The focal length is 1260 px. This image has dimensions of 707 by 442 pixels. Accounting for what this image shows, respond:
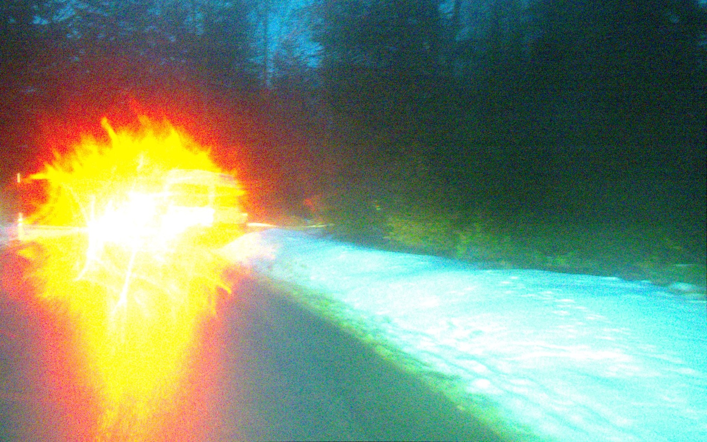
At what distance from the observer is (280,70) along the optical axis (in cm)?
7401

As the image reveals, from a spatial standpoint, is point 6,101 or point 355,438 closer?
point 355,438

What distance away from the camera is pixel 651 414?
8510mm

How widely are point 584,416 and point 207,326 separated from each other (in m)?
6.97

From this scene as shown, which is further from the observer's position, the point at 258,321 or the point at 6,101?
the point at 6,101

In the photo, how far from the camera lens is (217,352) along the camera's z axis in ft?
40.8

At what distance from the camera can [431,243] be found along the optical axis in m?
26.5

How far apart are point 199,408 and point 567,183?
12094 mm

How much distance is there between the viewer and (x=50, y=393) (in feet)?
31.7

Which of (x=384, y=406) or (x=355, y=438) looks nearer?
(x=355, y=438)

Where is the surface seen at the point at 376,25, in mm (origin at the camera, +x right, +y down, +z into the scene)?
(674, -5146, 34239)

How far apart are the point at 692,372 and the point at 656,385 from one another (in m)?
0.30

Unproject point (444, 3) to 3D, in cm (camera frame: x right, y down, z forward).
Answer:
(247, -560, 3342)

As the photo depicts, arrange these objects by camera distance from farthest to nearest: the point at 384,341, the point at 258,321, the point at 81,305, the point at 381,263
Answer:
1. the point at 381,263
2. the point at 81,305
3. the point at 258,321
4. the point at 384,341

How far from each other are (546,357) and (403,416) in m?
2.69

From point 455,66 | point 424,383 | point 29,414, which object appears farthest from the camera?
point 455,66

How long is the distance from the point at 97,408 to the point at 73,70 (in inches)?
2843

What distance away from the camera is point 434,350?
41.5ft

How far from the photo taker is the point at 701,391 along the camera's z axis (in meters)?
9.09

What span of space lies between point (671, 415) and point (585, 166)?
11.4 m

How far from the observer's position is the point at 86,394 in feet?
31.5

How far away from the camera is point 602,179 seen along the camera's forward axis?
19942 millimetres

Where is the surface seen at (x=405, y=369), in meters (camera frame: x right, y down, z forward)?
(0.48, 1.34, 11.12)
